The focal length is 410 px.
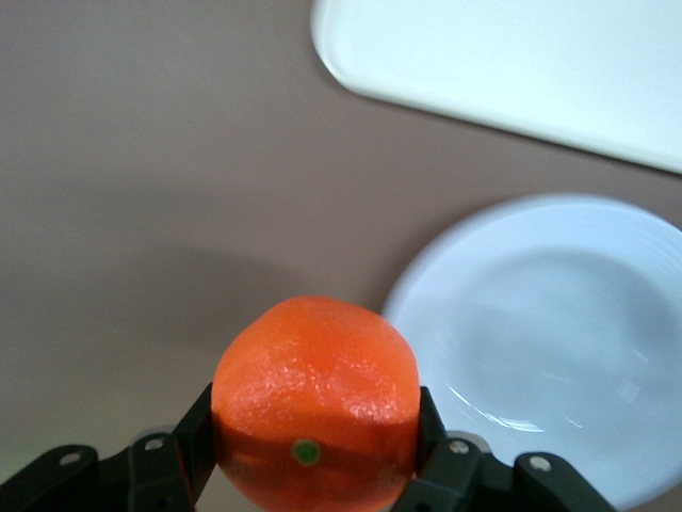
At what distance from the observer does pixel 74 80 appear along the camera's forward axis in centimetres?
27.1

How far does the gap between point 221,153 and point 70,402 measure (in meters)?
0.236

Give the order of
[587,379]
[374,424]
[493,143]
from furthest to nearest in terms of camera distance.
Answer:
1. [587,379]
2. [493,143]
3. [374,424]

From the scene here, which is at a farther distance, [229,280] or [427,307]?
[229,280]

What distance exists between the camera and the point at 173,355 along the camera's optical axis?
1.015 feet

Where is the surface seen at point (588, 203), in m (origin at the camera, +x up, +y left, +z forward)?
(0.034, -0.147, 0.246)

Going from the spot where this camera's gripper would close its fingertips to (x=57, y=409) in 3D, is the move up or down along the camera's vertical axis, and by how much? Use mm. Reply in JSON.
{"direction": "down", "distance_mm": 57}

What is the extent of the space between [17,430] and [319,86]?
364mm

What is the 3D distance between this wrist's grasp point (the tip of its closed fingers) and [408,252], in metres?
0.142

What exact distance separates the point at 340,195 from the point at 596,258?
0.540 feet

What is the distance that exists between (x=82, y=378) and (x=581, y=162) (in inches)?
15.34

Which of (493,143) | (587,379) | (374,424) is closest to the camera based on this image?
(374,424)

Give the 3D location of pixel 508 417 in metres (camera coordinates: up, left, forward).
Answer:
(-0.110, -0.115, 0.288)

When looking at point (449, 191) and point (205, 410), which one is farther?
point (449, 191)

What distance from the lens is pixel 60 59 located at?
269 mm

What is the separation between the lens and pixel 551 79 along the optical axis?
24.0 centimetres

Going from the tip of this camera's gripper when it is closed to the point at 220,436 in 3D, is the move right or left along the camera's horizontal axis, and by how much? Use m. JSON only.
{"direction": "left", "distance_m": 0.030}

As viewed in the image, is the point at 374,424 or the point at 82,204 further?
the point at 82,204

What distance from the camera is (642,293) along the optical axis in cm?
25.8

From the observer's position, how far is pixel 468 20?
0.237m

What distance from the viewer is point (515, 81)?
0.794 feet

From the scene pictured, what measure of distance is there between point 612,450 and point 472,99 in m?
0.250

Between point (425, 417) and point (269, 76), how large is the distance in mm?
223

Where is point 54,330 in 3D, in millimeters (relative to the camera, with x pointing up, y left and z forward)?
(-53, 222, 314)

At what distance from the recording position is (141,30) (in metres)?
0.261

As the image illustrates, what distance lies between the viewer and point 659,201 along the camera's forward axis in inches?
10.04

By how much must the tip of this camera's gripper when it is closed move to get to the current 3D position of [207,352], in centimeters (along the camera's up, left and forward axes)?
(-0.6, 9.2, 14.2)
